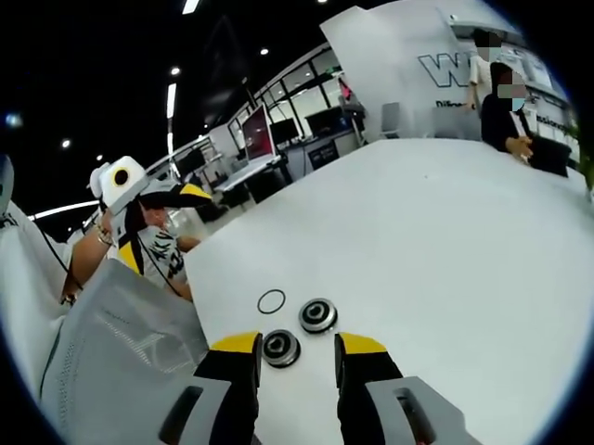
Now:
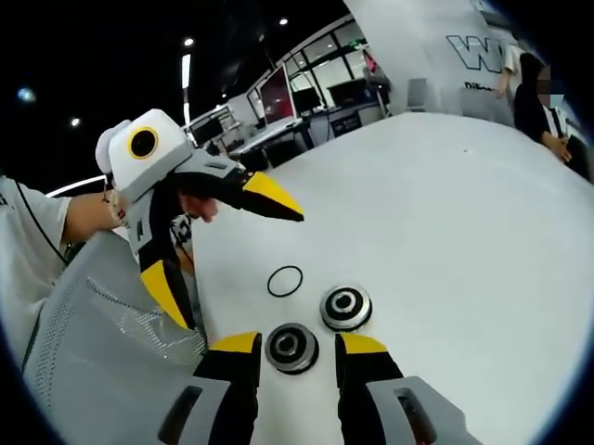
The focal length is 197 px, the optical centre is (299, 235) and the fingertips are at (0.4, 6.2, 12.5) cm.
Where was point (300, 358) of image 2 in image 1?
[285, 353]
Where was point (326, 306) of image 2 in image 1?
[303, 315]
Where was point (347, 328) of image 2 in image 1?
[320, 329]
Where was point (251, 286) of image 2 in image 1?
[244, 305]
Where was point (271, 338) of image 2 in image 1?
[265, 340]
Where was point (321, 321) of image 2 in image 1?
[301, 327]
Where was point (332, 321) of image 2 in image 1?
[308, 325]
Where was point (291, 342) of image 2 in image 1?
[279, 343]
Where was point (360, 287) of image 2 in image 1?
[328, 300]
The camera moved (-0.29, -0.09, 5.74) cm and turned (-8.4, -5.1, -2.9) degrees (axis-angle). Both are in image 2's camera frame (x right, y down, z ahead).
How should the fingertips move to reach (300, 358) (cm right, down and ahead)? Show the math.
Same point in image 1: (285, 353)
Lens distortion: significant, but it mostly cancels in the depth
With the camera's turn undone = (285, 353) rotated by (8.4, 5.1, 2.9) degrees = (298, 316)
Shift in y = 316 - 358 = -42 px
Pixels from centre = 316 - 235 = 81 px
Depth = (focal length × move down - pixels from centre × move ahead) / shift = (197 × (-0.09) - 81 × 5.74) / (-42) = (-17.73 - 464.94) / (-42) = -482.67 / (-42) = 11.5 cm
Right of the camera ≈ 0.0 cm
Down from the camera ≈ 8.3 cm
Offset = (right, down, depth) - fingertips = (0.0, 8.3, 11.5) - (0.4, 6.2, 12.5) = (-0.4, 2.1, -1.0) cm
Between the fingers? no
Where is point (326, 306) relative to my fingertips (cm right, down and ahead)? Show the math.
Same point in image 1: (303, 315)
Lens distortion: too large to triangulate
Depth ≈ 15.0 cm
Right of the camera ≈ 2.2 cm
Down from the camera ≈ 5.7 cm
Offset = (right, down, depth) - fingertips = (2.2, 5.7, 15.0) - (0.4, 6.2, 12.5) = (1.8, -0.5, 2.5) cm
Between the fingers? no
